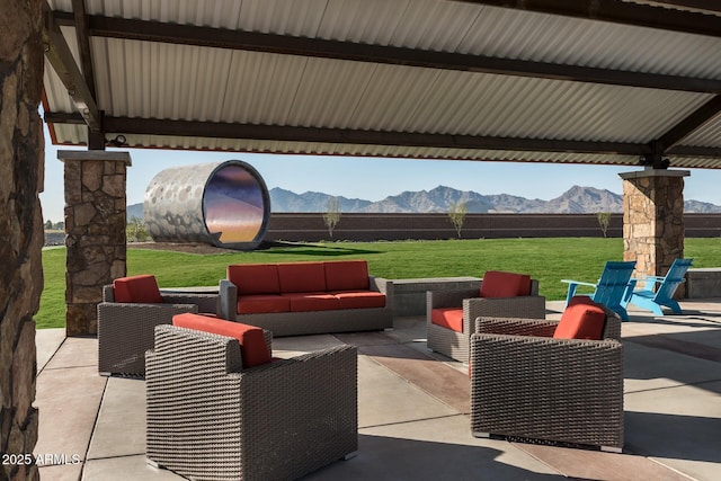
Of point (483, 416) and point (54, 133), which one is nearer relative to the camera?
point (483, 416)

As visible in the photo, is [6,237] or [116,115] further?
[116,115]

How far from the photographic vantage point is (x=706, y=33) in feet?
21.6

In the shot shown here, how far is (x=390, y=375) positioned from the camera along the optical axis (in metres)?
5.71

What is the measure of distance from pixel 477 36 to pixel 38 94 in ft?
19.2

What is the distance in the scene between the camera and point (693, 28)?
654 cm

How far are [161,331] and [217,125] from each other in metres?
5.22

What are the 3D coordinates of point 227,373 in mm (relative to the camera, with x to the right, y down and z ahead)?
(-724, 721, 3201)

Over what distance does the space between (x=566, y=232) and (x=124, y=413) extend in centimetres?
4066

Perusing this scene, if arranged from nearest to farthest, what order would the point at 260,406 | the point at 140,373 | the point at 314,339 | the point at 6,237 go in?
the point at 6,237 < the point at 260,406 < the point at 140,373 < the point at 314,339

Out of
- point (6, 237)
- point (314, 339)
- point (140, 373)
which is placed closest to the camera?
point (6, 237)

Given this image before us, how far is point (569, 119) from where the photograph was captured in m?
9.45

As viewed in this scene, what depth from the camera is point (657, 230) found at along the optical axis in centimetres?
1103

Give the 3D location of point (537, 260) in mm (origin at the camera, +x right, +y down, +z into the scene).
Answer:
(6347, 725, 21109)

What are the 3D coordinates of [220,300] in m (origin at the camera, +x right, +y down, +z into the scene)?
(-1.69, 0.72, 7.12)

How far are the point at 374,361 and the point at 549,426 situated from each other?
105 inches

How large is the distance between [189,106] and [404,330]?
4253 mm

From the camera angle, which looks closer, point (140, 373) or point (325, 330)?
point (140, 373)

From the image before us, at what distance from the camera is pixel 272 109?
820 centimetres

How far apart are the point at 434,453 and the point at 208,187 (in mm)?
23931

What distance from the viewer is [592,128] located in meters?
9.83

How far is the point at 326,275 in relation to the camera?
27.8 feet

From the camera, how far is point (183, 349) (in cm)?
346
